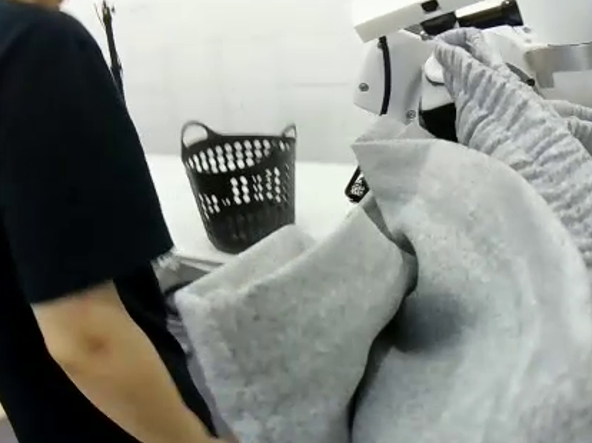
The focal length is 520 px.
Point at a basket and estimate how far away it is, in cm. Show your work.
Position in the image: (239, 173)
Opposite edges: (191, 186), (293, 189)
Size in pixels = √((293 - 191)² + (189 - 186)²) = 102 px
Real size ≈ 20.4 cm
Depth = focal length · real size / size in pixels = 520 · 20.4 / 102 = 104.0 cm
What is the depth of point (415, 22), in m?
0.232
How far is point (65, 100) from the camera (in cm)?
39.3
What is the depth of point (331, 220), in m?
1.132
